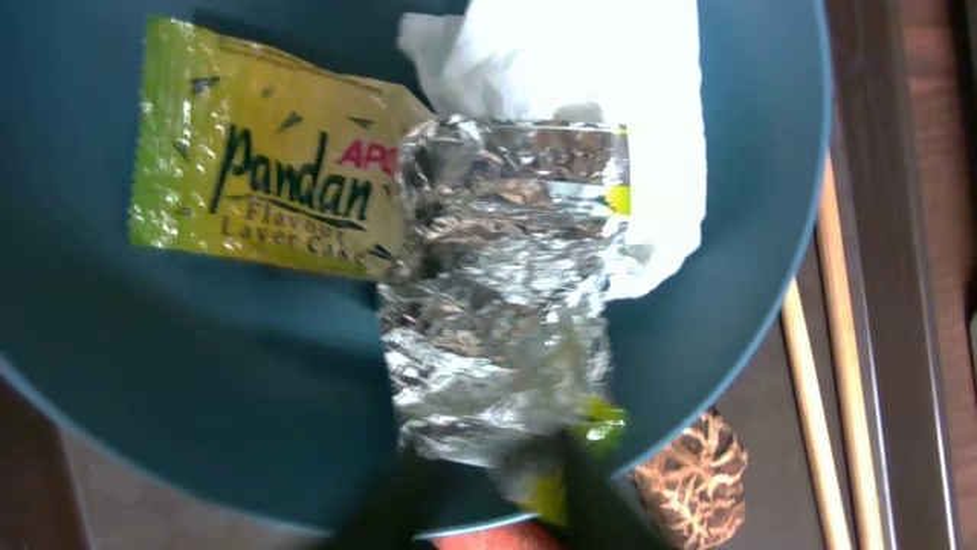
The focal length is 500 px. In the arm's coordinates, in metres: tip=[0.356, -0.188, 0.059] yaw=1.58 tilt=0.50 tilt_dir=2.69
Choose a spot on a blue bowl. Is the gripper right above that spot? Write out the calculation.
Blue bowl: at (202, 358)
Where the gripper would land: (487, 451)
Offset right in the image ≈ -0.062 m
Offset up in the image ≈ 0.012 m
Image right, in the arm's axes = (cos(yaw), sin(yaw)) = (cos(1.58), sin(1.58)) = (-0.009, 1.000)
Image up, in the arm's axes = (-sin(yaw), cos(yaw)) = (-1.000, -0.009)
Move = offset right × image right + offset up × image up = -0.062 × (-0.009, 1.000) + 0.012 × (-1.000, -0.009) = (-0.011, -0.062) m
Target = tip + move = (0.356, -0.188) + (-0.011, -0.062) = (0.345, -0.250) m
Distance to move = √((-0.011)² + (-0.062)²) = 0.063 m
Lined up (within 0.02 m)? 0.063 ≥ 0.02, so no
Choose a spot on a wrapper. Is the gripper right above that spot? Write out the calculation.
Wrapper: at (269, 132)
Where the gripper would land: (487, 451)
Offset right in the image ≈ -0.047 m
Offset up in the image ≈ 0.068 m
Image right, in the arm's axes = (cos(yaw), sin(yaw)) = (cos(1.58), sin(1.58)) = (-0.009, 1.000)
Image up, in the arm's axes = (-sin(yaw), cos(yaw)) = (-1.000, -0.009)
Move = offset right × image right + offset up × image up = -0.047 × (-0.009, 1.000) + 0.068 × (-1.000, -0.009) = (-0.068, -0.048) m
Target = tip + move = (0.356, -0.188) + (-0.068, -0.048) = (0.288, -0.236) m
Distance to move = √((-0.068)² + (-0.048)²) = 0.083 m
Lined up (within 0.02 m)? 0.083 ≥ 0.02, so no
